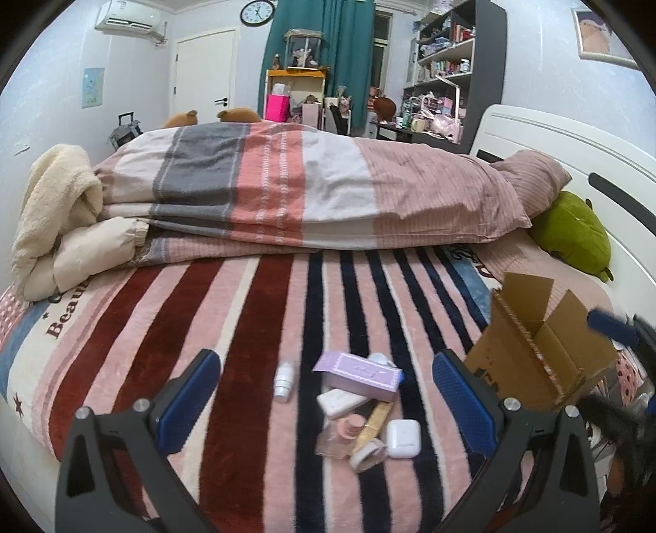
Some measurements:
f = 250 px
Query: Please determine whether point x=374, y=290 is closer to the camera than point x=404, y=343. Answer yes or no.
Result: No
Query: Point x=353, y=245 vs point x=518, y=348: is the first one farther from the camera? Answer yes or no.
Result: Yes
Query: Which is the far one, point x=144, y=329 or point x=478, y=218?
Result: Point x=478, y=218
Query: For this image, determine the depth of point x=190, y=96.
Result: 2154 millimetres
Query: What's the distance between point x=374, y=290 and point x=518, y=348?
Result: 317 millimetres
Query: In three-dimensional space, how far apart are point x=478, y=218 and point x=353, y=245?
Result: 339 millimetres
